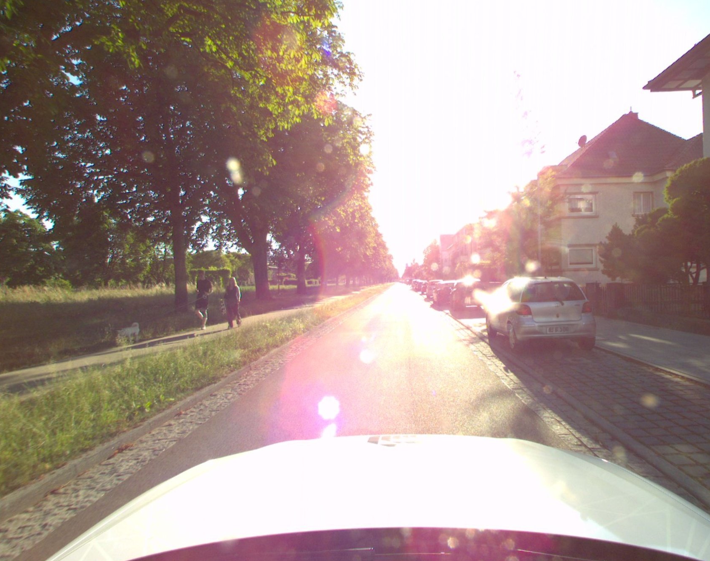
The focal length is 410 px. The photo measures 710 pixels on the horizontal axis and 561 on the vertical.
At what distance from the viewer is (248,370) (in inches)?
294

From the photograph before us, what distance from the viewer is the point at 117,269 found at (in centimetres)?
4801

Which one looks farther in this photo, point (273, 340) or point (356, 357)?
point (273, 340)

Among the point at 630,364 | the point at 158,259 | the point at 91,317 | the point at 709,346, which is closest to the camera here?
the point at 630,364

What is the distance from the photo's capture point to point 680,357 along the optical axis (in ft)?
20.7

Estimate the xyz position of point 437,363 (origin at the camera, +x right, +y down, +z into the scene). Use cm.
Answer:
(150, 147, 717)

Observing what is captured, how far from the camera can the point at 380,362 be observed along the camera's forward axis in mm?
7337

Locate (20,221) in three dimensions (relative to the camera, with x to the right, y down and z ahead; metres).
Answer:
(-29.25, -5.19, 39.42)

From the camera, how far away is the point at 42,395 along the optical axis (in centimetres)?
555

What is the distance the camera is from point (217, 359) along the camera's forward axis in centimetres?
728

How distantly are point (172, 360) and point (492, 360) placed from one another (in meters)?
5.61

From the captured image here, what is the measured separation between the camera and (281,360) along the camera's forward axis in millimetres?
8155

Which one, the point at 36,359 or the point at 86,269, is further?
the point at 86,269

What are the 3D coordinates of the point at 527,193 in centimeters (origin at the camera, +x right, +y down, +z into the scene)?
(1034, -511, 2335)

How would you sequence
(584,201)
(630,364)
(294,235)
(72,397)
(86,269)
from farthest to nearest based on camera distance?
(86,269) → (294,235) → (584,201) → (630,364) → (72,397)

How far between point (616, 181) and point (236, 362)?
24.0 metres

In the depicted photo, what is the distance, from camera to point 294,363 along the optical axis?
778 centimetres

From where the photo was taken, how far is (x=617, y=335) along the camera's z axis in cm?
875

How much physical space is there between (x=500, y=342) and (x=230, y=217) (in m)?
19.0

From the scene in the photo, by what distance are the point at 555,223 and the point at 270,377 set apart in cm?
1973

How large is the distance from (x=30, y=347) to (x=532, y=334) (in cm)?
973

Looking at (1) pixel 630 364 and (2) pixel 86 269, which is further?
(2) pixel 86 269

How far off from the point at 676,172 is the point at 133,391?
12239mm
